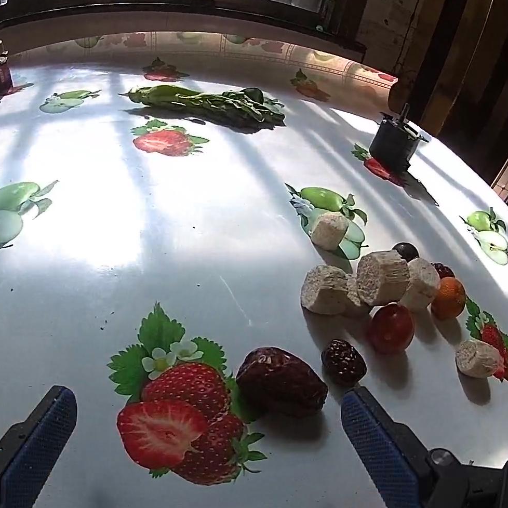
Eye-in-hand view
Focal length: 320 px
The wrinkled dark red date at [272, 377] — how wide is it in reality? In centimeters, please. Digits only.
Answer:
2.8
